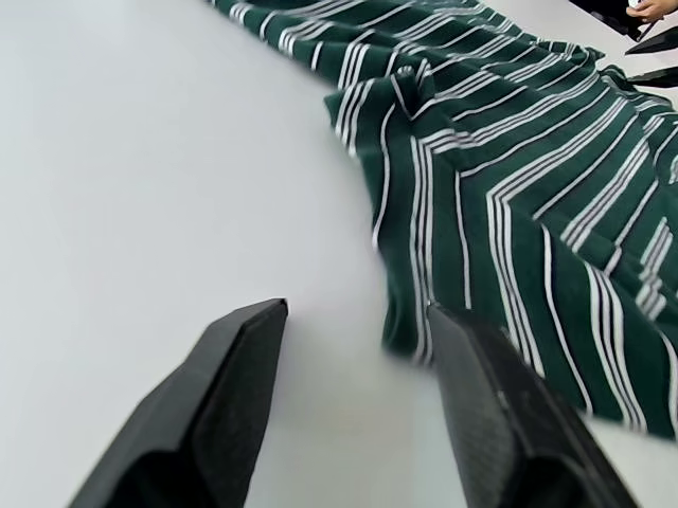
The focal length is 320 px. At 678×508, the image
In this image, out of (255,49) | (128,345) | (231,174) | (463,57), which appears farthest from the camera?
(463,57)

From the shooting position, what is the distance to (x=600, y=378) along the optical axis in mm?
122

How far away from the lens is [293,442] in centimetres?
8.8

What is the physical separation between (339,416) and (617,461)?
10.4 centimetres

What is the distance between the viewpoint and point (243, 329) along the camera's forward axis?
7.1 cm

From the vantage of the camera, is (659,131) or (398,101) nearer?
(398,101)

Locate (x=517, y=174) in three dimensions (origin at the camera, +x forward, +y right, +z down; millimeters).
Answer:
(182, 97, -58)

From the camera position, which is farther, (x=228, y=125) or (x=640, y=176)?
(x=640, y=176)

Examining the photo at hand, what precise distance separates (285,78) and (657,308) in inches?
8.87

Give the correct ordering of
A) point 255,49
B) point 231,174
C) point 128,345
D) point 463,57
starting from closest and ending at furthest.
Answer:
1. point 128,345
2. point 231,174
3. point 255,49
4. point 463,57

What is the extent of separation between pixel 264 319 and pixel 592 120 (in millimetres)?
303

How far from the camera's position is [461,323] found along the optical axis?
0.242ft

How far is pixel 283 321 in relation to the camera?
0.283ft

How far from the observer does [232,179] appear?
13.1 centimetres

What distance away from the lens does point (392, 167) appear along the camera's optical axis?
0.470ft

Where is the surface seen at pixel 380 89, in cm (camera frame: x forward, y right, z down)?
(16.4, 1.8, -9.5)

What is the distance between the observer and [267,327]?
0.261 ft

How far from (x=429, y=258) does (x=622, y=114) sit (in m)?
0.28

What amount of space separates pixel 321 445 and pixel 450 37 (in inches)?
11.79

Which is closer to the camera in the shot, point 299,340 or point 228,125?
point 299,340

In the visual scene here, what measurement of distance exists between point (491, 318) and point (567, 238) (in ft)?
0.27

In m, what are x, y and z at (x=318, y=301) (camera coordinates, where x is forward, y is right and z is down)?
(0.113, -0.010, 0.009)

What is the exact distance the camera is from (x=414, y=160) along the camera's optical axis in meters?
0.15
